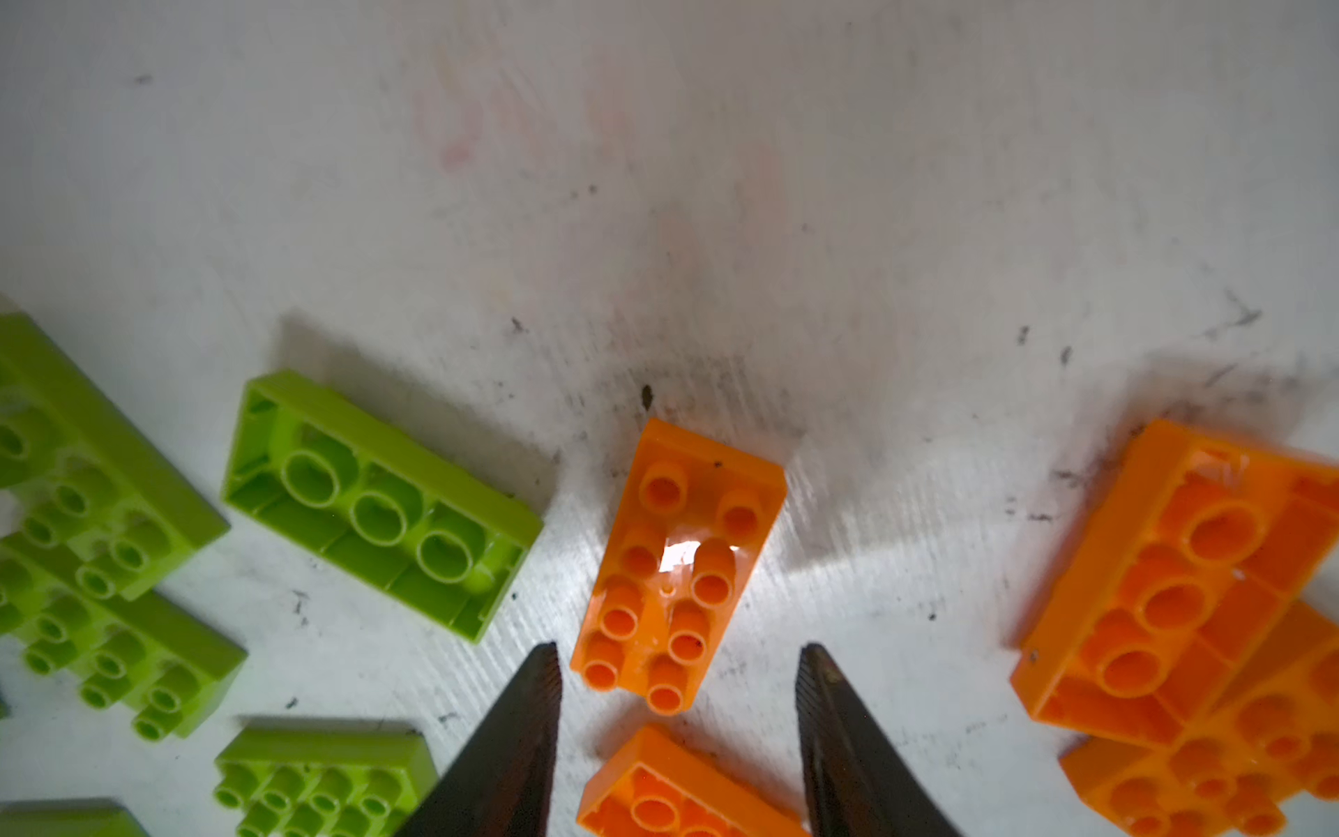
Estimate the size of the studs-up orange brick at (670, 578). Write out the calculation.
Real size ≈ 6.2 cm
Edges: (629, 690), (721, 444)
Apparent size = √((721 - 629)² + (690 - 444)²) = 263 px
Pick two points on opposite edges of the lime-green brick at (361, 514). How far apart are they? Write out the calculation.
Real size ≈ 3.5 cm
Edges: (334, 563), (407, 436)
Apparent size = √((407 - 334)² + (563 - 436)²) = 146 px
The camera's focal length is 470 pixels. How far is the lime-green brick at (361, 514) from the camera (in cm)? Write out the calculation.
Depth = focal length · real size / apparent size = 470 · 3.5 / 146 = 11.3 cm
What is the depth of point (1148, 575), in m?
0.093
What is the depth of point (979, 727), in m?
0.126
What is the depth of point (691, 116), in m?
0.088
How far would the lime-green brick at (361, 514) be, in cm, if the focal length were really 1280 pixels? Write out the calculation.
Depth = focal length · real size / apparent size = 1280 · 3.5 / 146 = 30.7 cm
